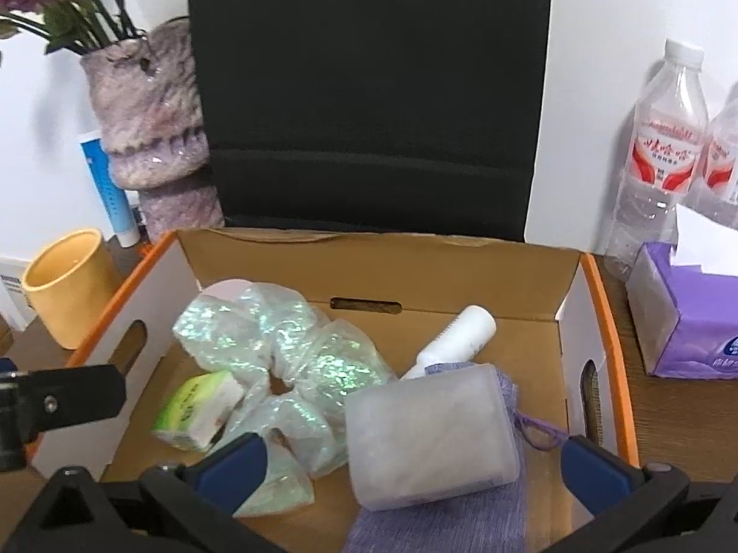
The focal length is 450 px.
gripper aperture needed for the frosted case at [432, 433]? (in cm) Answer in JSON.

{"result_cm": 8.6}

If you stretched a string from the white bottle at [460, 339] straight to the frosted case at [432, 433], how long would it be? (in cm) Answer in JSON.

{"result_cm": 9.5}

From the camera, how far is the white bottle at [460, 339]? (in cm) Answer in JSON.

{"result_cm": 30.5}

